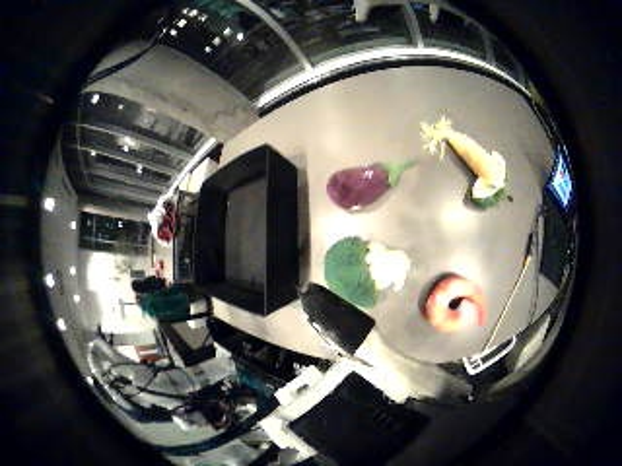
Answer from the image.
Question: Need depth of the surface at (329, 171) from the camera. (in cm)
Answer: Roughly 38.1 centimeters.

Question: Which of these two is further from the camera: the surface at (193, 315), the surface at (434, 185)?
Answer: the surface at (193, 315)

Question: Range to the surface at (381, 156)? (in cm)
Answer: 31.8 centimeters or so.

Question: Tell me the distance from the camera to the surface at (376, 167). (in cm)
Answer: About 26.0 centimeters.

Question: Camera distance of the surface at (210, 332)? (in cm)
Answer: About 115.7 centimeters.

Question: Along the viewing direction, how far away is the surface at (366, 202)? (in cm)
Answer: 28.4 centimeters from the camera.

Question: How far does the surface at (434, 185) sit from the surface at (210, 332)? (in cm)
Answer: Close to 200.3 centimeters.

